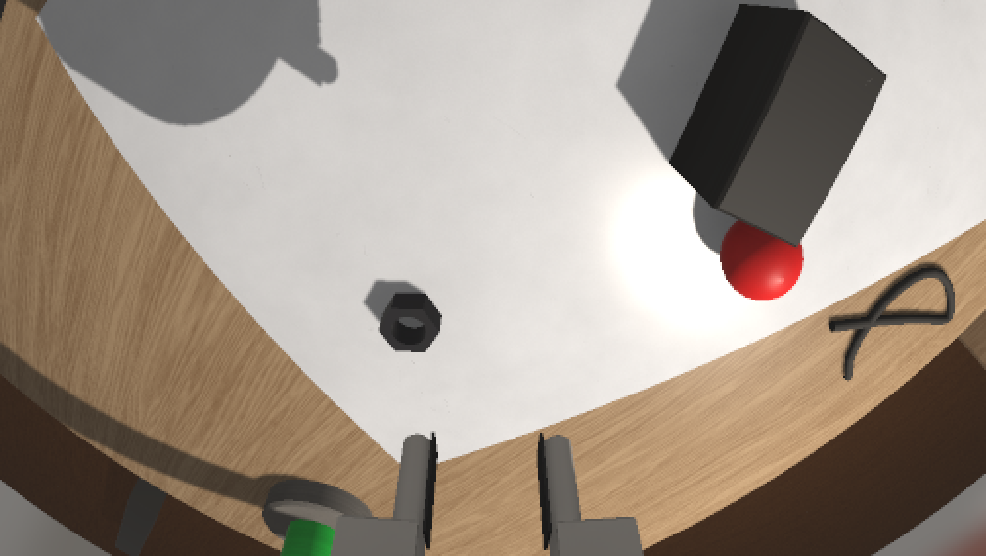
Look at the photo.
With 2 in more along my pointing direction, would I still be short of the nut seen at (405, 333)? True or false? true
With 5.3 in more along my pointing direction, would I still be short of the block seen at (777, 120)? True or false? false
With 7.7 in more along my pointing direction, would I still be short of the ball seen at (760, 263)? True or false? false
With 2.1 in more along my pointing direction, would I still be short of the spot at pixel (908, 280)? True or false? true
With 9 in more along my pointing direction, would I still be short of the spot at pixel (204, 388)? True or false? false
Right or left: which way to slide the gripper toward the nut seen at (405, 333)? left
